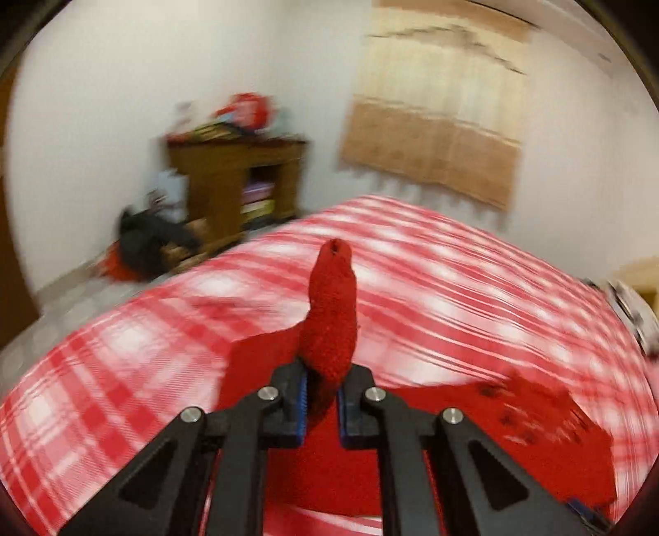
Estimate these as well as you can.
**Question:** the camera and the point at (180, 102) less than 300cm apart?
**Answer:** yep

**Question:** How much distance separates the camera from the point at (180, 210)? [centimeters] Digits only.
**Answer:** 143.1

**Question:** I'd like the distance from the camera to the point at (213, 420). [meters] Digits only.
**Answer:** 0.065

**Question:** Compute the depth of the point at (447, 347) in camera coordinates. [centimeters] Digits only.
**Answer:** 33.9

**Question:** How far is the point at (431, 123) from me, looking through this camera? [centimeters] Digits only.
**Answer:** 153.7

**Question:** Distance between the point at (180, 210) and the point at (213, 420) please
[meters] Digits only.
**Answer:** 1.712

